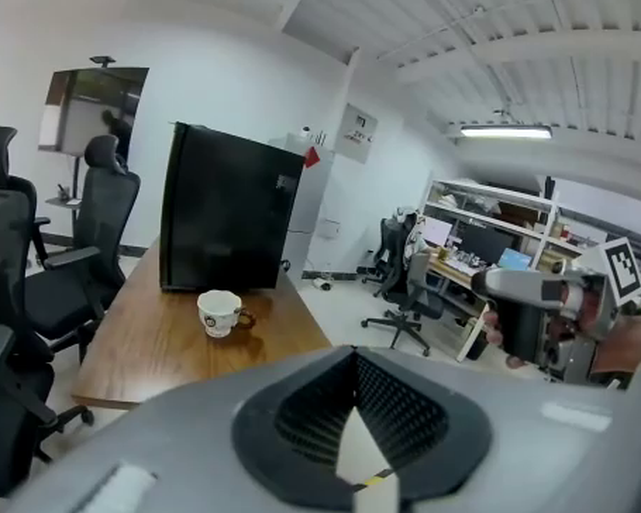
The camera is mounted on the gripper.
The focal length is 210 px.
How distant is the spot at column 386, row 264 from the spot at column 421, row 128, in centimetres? 213.4 centimetres.
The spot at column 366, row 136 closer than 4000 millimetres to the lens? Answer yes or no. Yes.
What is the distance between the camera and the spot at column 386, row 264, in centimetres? 268.3 centimetres.
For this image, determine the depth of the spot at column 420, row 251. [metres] 1.730 metres.
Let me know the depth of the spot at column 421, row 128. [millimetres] 2664 millimetres.
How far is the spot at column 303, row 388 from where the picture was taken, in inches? 2.9 inches.
